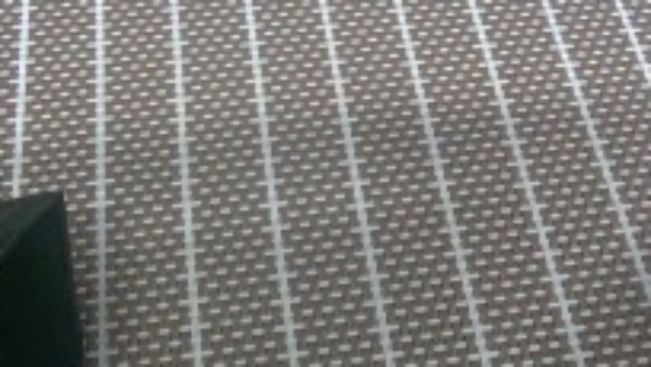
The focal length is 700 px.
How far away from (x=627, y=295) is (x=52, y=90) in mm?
96

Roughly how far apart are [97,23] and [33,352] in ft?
0.217

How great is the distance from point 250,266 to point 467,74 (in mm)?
48

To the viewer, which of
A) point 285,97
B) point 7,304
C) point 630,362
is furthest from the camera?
point 285,97

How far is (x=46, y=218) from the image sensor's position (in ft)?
0.266

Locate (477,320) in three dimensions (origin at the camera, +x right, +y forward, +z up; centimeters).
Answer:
(2.2, 9.7, -2.0)

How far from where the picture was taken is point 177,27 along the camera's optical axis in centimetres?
12.2

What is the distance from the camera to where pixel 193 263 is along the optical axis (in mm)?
103

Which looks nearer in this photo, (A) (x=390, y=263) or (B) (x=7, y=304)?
(B) (x=7, y=304)

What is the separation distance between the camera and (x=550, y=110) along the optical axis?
11.2 centimetres

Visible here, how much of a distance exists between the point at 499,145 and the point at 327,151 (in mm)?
28

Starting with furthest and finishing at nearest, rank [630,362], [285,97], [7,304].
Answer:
[285,97]
[630,362]
[7,304]

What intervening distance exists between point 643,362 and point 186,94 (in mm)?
81

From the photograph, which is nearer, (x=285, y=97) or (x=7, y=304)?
(x=7, y=304)

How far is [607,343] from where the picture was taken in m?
0.095

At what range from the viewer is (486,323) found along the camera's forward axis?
9.7 centimetres

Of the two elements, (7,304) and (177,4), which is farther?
(177,4)

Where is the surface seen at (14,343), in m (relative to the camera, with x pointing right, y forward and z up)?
(-0.032, 0.073, -0.017)

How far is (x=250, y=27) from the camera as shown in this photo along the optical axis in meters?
0.122

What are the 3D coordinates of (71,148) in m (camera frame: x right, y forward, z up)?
(-0.040, 0.112, 0.006)

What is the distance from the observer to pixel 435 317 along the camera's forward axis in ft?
0.321

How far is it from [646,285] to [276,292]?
0.177 feet

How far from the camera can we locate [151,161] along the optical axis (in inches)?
4.35
